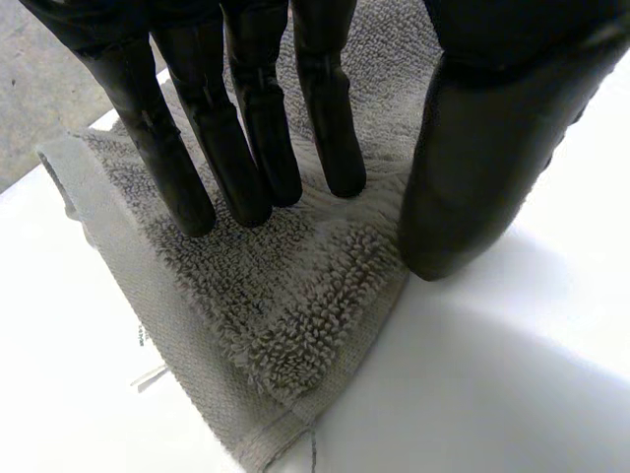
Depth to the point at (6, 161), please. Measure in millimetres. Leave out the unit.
563
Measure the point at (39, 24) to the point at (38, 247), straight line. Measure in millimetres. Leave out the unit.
453
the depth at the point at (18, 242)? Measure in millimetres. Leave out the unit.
307
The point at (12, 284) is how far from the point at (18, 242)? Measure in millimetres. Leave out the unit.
76
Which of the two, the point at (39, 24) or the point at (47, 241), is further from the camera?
point at (39, 24)
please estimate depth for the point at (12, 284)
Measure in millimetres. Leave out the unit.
248
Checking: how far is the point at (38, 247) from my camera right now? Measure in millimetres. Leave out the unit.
278
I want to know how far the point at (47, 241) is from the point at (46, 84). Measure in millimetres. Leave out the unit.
422
